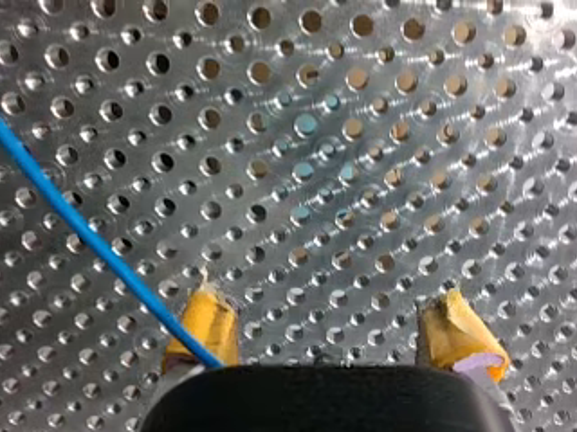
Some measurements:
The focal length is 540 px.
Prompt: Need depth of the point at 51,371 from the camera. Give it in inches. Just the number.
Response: 10.9

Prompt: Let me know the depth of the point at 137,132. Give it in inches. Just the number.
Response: 9.4

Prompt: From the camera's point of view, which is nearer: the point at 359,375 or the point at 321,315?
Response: point at 359,375

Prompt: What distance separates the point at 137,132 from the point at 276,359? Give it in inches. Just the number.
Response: 5.0

